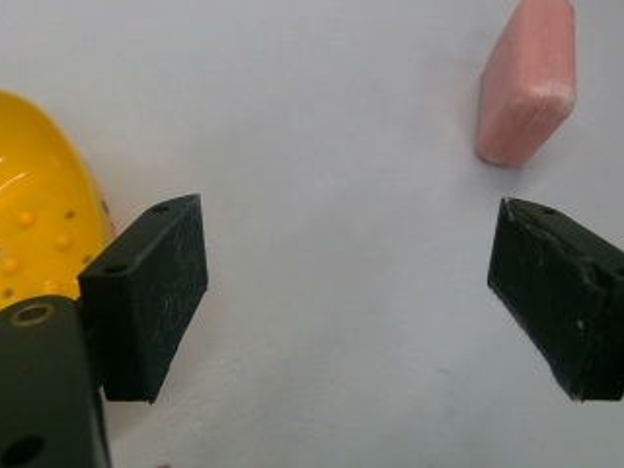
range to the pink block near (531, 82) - 18.7 cm
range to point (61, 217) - 18.4 cm
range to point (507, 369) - 18.5 cm
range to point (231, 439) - 17.2 cm
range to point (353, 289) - 19.9 cm
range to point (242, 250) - 20.6 cm
